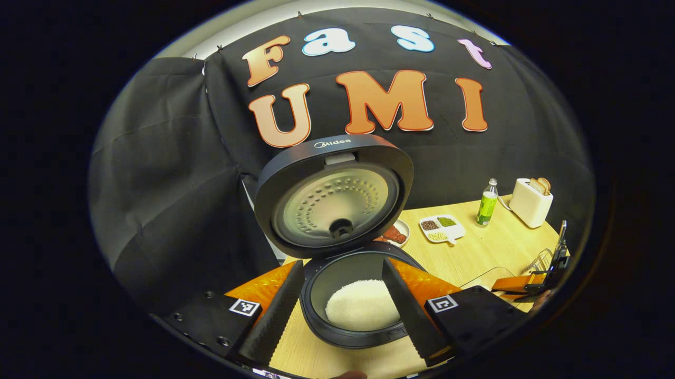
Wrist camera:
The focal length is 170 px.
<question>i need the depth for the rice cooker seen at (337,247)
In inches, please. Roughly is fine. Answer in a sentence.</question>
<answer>In camera coordinates, the rice cooker seen at (337,247) has a depth of 13 in.</answer>
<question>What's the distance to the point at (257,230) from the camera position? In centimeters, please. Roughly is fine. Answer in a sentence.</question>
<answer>The estimated depth of the point at (257,230) from the camera is 103 cm.</answer>
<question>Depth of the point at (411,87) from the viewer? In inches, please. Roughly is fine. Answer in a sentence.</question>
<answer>The point at (411,87) sits 19 in from the camera.</answer>
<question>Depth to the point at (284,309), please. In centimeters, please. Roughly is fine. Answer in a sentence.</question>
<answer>The point at (284,309) lies at roughly 8 cm from the camera.</answer>
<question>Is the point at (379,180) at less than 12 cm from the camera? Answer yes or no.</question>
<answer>No.</answer>
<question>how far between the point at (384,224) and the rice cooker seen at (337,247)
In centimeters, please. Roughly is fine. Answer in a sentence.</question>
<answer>The rice cooker seen at (337,247) lies at a distance from the point at (384,224) of about 10 cm.</answer>
